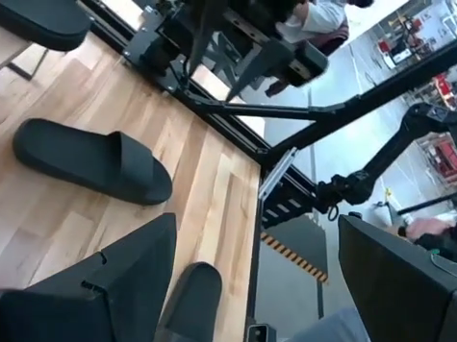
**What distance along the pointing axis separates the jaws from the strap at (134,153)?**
About 36.5cm

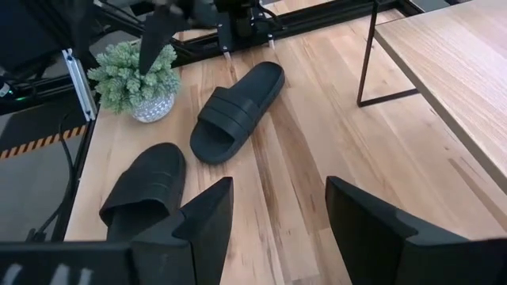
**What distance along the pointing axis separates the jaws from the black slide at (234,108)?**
About 32.1cm

